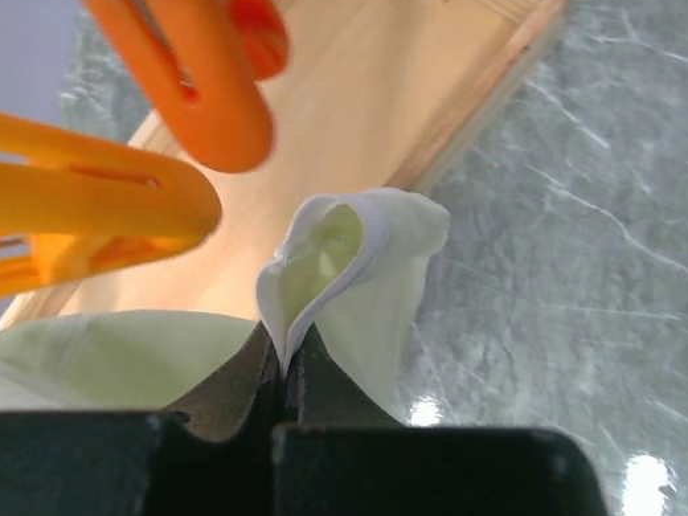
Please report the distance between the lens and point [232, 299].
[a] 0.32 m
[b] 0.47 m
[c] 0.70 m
[b]
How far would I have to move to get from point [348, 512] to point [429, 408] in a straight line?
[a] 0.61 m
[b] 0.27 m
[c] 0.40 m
[c]
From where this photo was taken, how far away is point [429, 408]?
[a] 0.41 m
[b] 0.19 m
[a]
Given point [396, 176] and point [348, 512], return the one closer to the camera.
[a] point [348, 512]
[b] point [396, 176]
[a]
